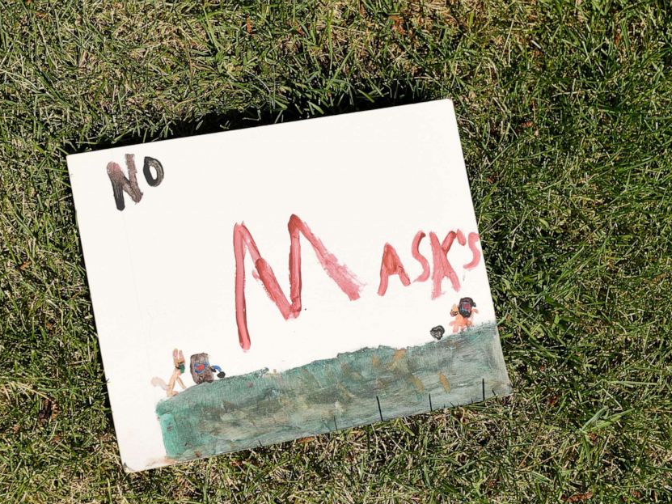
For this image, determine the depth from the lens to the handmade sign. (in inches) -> approximately 37.3 in
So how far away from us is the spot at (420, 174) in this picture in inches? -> approximately 38.2 in
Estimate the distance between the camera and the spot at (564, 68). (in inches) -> approximately 40.3 in
